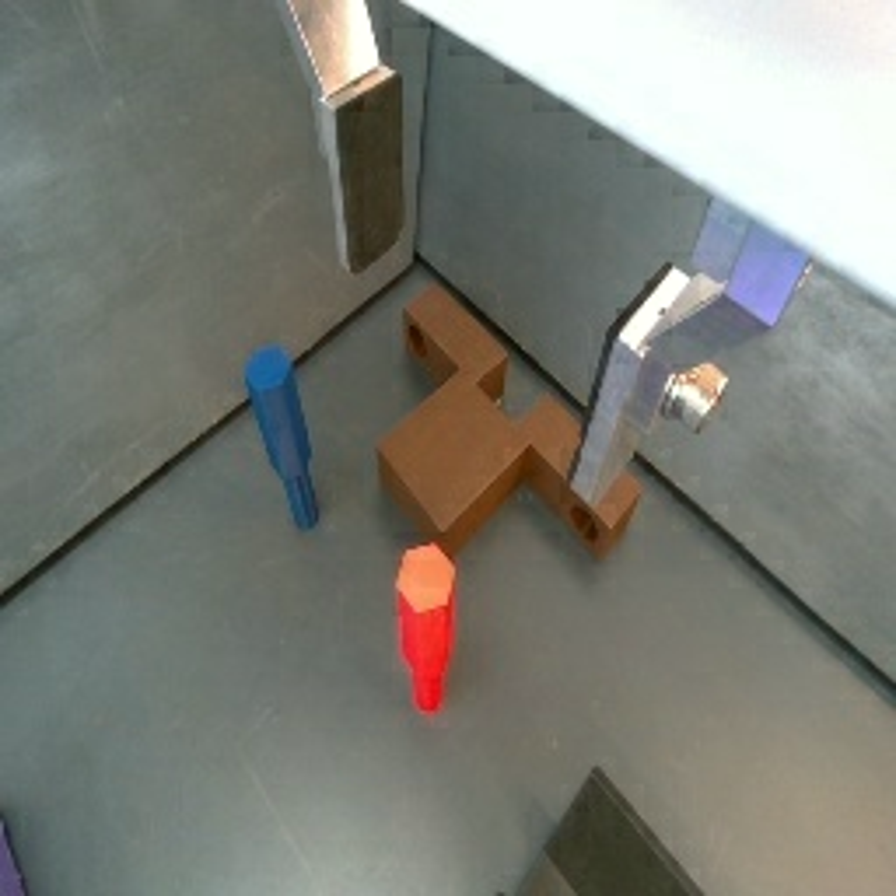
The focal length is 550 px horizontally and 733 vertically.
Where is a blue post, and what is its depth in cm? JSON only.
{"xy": [267, 372], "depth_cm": 25.6}
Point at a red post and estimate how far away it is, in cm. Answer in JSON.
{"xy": [425, 582], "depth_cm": 20.6}
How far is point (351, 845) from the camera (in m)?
0.255
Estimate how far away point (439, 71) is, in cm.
42.9
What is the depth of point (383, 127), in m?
0.161
